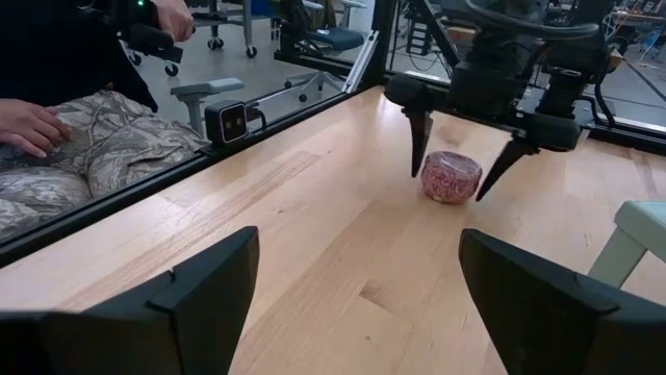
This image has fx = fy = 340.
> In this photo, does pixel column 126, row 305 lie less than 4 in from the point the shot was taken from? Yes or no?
Yes
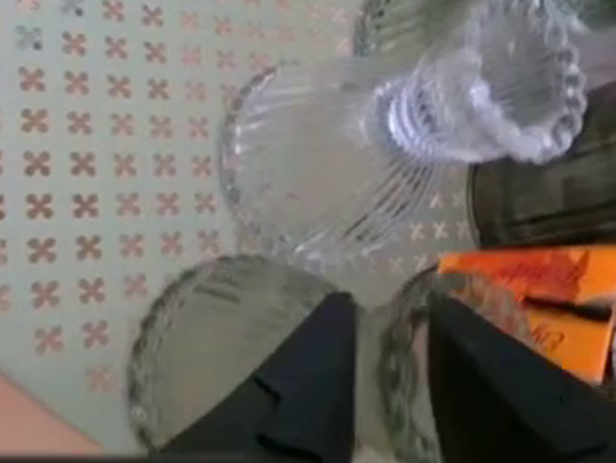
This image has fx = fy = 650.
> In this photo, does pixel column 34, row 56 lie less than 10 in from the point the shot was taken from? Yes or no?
Yes
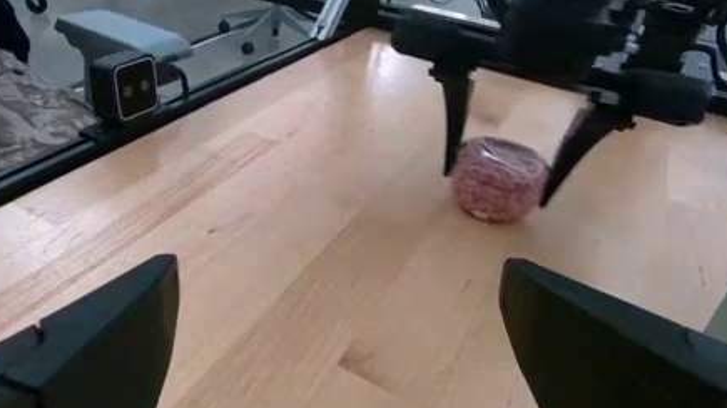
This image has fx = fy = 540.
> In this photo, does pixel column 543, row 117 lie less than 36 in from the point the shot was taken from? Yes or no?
Yes
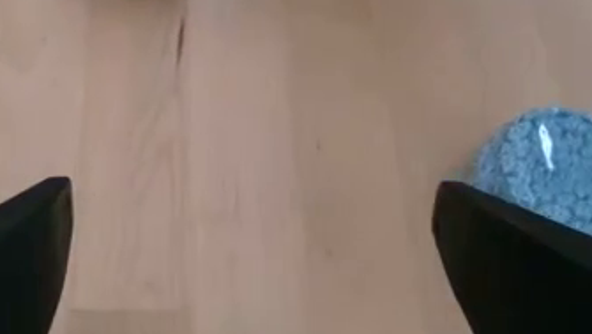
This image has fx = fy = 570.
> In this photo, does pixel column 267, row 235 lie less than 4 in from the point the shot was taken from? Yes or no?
No
